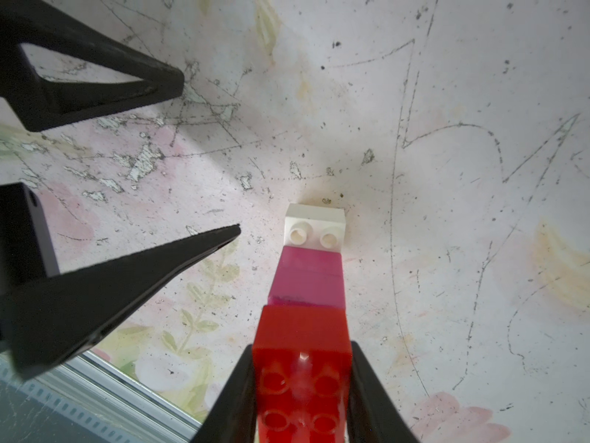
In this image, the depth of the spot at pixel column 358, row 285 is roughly 20.9 cm.
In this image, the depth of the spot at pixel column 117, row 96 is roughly 13.0 cm.
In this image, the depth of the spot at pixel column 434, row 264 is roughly 19.3 cm.
